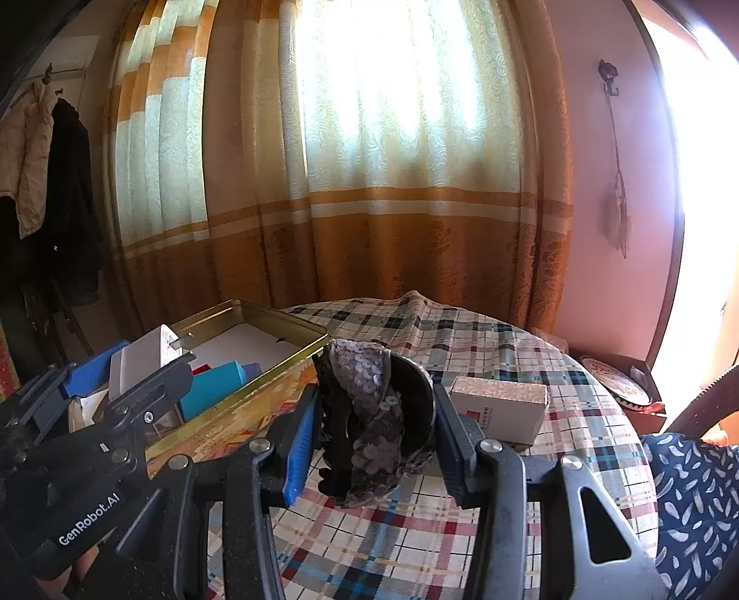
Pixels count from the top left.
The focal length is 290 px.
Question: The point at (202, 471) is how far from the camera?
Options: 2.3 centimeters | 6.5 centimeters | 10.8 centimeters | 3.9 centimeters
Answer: 6.5 centimeters

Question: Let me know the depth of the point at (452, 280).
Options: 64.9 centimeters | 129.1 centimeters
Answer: 64.9 centimeters

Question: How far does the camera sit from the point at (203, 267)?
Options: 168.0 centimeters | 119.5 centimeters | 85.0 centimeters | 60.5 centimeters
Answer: 85.0 centimeters

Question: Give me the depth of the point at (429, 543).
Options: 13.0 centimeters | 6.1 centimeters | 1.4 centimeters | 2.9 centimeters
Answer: 13.0 centimeters

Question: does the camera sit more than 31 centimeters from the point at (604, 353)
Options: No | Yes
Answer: Yes

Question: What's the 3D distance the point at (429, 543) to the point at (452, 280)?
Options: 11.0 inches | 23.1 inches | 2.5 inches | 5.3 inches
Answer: 23.1 inches

